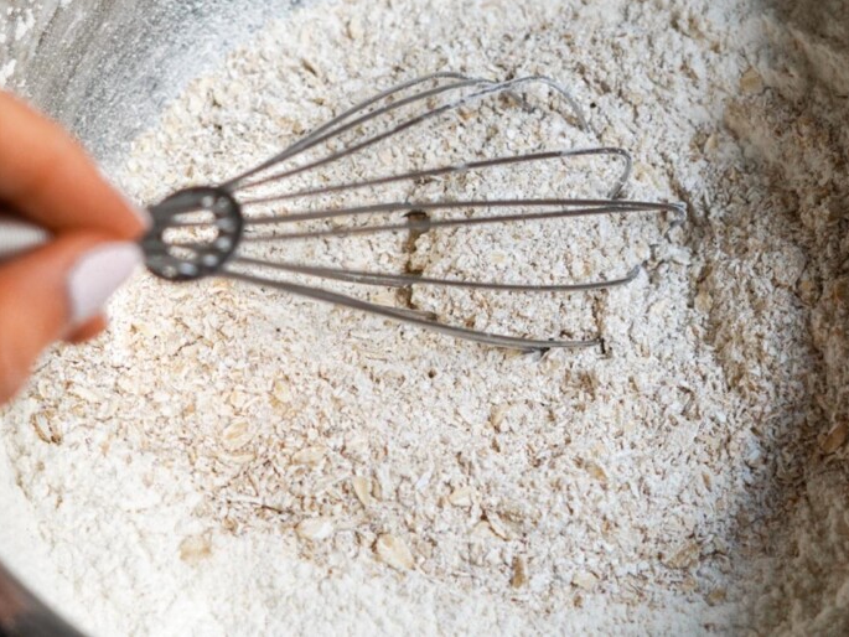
How far does the camera sit from the metal whisk loop at column 294, row 212? (in cm)
30 centimeters

